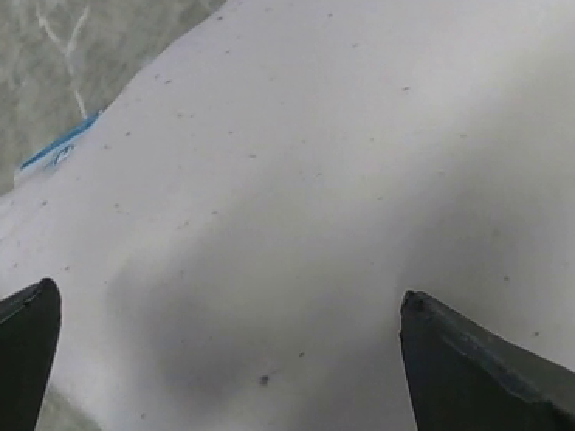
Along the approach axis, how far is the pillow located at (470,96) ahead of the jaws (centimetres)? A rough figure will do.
~4 centimetres.
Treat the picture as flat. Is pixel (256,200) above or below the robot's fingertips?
Above.
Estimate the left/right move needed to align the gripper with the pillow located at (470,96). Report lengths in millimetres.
59 millimetres to the right.
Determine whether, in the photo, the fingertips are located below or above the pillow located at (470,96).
Below.
